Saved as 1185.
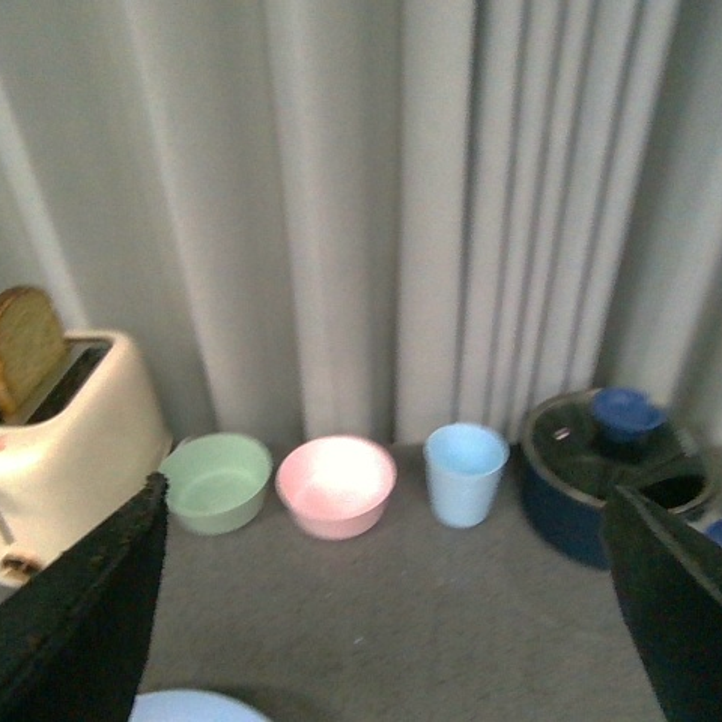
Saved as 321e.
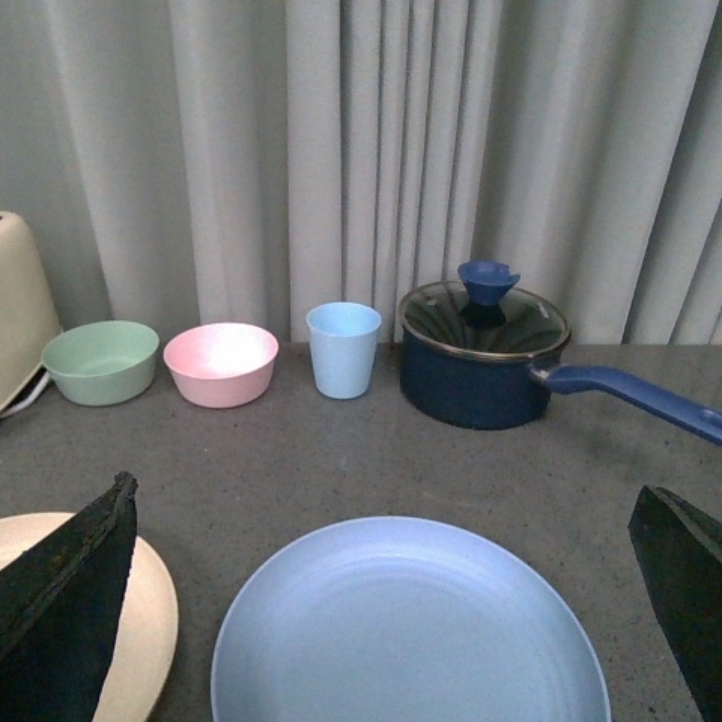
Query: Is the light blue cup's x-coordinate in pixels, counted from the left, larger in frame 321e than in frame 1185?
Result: No
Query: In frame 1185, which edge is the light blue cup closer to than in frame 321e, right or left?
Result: Right
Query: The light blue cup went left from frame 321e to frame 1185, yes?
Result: No
